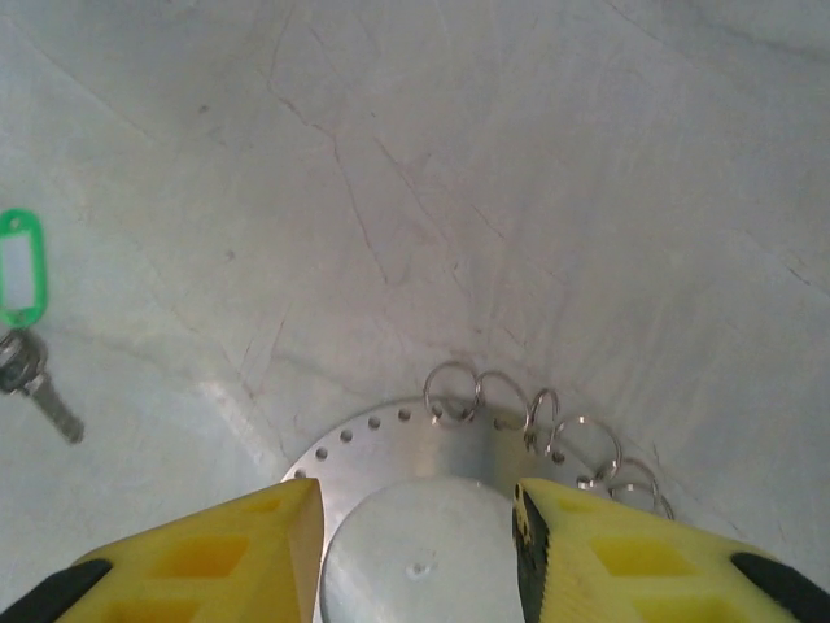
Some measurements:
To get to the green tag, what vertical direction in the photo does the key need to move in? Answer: up
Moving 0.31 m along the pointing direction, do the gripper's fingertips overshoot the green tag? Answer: yes
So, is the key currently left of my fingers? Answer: yes
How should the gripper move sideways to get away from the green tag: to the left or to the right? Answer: right
